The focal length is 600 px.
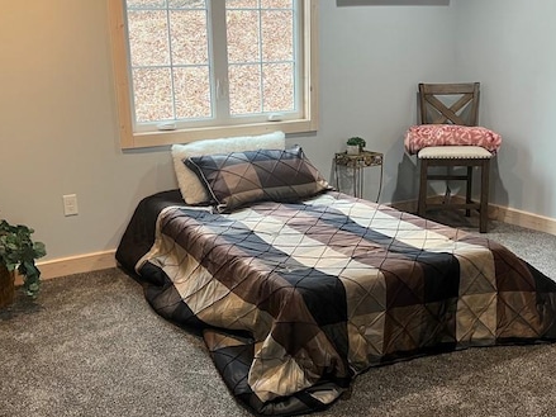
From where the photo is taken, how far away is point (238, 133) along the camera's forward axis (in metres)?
3.90

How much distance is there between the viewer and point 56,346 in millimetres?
2642

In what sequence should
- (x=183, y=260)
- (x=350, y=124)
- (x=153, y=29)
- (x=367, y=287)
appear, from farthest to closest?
(x=350, y=124), (x=153, y=29), (x=183, y=260), (x=367, y=287)

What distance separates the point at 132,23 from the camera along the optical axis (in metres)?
3.52

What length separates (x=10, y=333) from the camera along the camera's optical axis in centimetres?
277

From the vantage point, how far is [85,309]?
3036mm

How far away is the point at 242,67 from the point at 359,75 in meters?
0.87

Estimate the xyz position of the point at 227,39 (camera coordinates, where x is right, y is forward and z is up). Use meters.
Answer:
(-0.32, 3.80, 1.06)

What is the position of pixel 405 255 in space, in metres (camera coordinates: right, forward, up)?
(0.53, 2.51, -0.19)

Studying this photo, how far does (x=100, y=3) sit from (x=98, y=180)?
100 cm

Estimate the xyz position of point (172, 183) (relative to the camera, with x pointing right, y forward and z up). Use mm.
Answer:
(-661, 3759, 159)

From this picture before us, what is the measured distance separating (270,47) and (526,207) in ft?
6.87

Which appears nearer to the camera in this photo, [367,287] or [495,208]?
[367,287]

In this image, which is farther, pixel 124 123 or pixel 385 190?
pixel 385 190

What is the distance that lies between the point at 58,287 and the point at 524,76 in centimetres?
330

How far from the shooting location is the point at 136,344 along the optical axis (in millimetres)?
2661

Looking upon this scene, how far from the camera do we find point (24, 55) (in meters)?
3.20

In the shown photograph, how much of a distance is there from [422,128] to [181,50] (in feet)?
5.69

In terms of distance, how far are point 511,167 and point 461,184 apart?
464 millimetres

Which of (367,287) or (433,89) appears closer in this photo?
(367,287)

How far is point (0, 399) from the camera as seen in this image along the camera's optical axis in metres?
2.22

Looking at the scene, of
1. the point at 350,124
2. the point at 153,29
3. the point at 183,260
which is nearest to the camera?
the point at 183,260

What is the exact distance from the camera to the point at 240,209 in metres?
3.34
